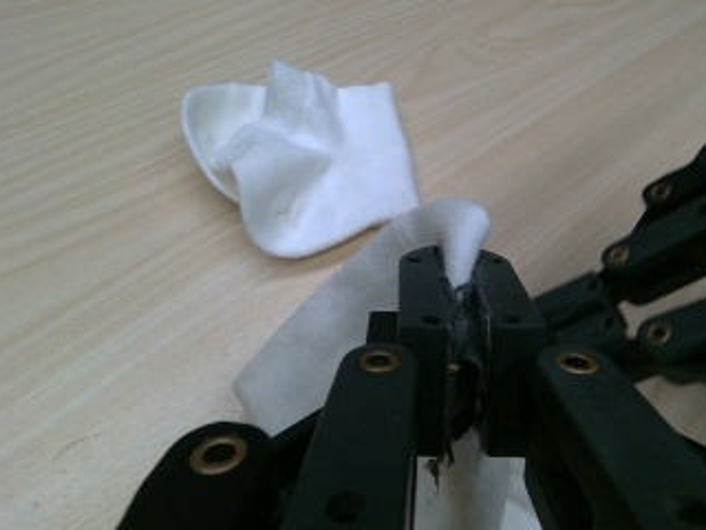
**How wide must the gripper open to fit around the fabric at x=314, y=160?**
8.7 cm

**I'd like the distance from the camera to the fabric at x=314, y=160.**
19.7 cm

